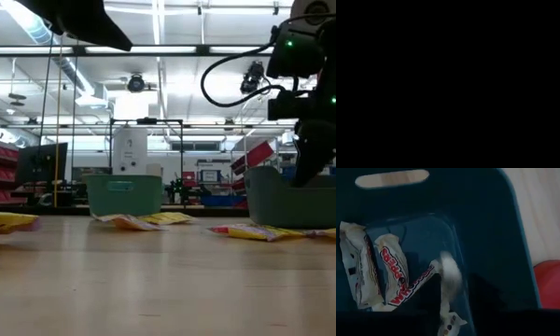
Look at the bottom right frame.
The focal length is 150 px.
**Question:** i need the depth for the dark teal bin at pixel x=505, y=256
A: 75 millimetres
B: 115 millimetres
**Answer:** B: 115 millimetres

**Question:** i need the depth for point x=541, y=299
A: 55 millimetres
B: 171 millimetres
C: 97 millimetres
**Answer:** B: 171 millimetres

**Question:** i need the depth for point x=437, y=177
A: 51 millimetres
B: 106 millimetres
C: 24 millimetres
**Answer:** B: 106 millimetres

